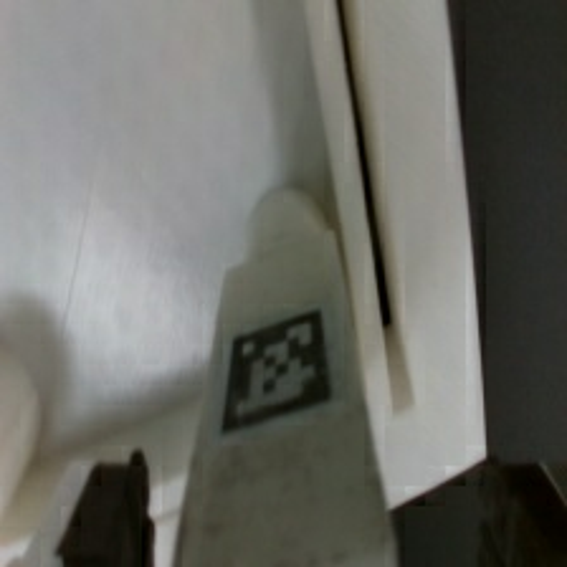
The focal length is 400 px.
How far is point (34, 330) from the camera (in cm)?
14.2
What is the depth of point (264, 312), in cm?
9.2
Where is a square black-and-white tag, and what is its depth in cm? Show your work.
Location: (279, 368)
Endpoints: (228, 384), (325, 354)
Size in the image = √((325 - 228)² + (384 - 354)²) = 102 px
Actual size ≈ 1.9 cm
Distance = focal length · actual size / size in the image = 400 · 1.9 / 102 = 7.5 cm
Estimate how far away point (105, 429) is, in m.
0.15
